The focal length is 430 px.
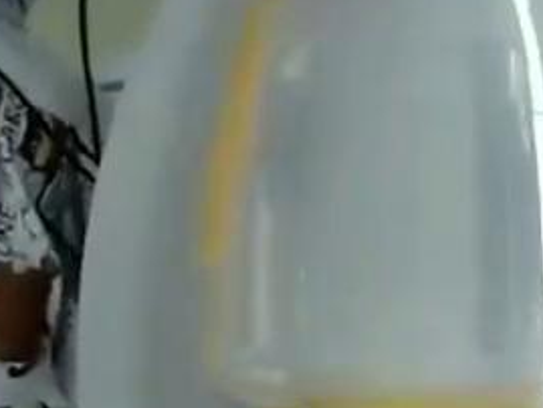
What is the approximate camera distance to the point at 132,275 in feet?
0.777

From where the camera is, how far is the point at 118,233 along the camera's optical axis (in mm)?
250

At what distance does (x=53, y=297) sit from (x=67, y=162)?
109 millimetres

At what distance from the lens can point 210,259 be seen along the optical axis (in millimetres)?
217

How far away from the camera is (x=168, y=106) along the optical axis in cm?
26.8

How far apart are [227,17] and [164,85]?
63 mm

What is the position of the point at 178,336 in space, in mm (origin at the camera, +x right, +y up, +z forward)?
(-52, -67, 215)

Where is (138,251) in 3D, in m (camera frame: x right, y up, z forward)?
(-0.080, -0.025, 0.240)

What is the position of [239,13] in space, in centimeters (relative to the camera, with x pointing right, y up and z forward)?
(-3.1, 13.1, 27.8)

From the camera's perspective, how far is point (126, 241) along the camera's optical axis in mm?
246

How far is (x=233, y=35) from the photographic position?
271mm

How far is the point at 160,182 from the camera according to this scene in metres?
0.249

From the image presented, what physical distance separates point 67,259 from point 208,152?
7.46 inches

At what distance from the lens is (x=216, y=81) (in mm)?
261

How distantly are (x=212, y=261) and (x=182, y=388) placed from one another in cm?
6.9

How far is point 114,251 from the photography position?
0.810ft

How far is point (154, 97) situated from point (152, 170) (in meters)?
0.054

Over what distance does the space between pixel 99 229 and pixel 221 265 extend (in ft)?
0.321
